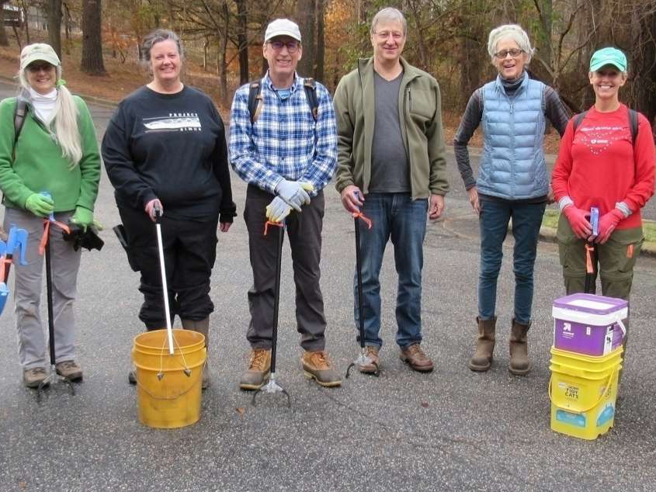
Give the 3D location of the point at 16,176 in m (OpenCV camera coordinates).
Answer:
(-1.68, -0.37, 4.36)

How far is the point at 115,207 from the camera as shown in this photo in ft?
34.2

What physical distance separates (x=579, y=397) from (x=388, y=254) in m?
4.27

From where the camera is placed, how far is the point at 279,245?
4.59 meters

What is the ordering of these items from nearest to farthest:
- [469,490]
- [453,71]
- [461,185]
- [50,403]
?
[469,490] → [50,403] → [461,185] → [453,71]

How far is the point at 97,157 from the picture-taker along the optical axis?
4651 mm

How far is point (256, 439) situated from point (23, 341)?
5.09 ft

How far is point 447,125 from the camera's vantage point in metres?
24.2

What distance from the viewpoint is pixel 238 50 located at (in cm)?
2921

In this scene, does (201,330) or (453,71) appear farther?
(453,71)

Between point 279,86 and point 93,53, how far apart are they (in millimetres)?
30641

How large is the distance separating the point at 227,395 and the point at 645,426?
225cm

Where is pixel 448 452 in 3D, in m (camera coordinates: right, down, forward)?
(0.57, 0.99, 3.84)

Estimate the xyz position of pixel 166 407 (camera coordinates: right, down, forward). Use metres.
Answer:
(-0.81, 0.81, 4.06)

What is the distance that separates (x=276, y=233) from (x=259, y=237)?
0.11m

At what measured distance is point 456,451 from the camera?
3.86 metres

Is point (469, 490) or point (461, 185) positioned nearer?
point (469, 490)

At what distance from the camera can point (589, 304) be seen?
4084 millimetres

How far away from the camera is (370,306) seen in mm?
4994

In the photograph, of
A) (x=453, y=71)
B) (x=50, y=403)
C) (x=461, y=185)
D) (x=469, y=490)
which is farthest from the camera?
(x=453, y=71)

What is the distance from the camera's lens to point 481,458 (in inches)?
149

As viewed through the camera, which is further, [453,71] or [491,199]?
[453,71]

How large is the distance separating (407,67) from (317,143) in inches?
29.8
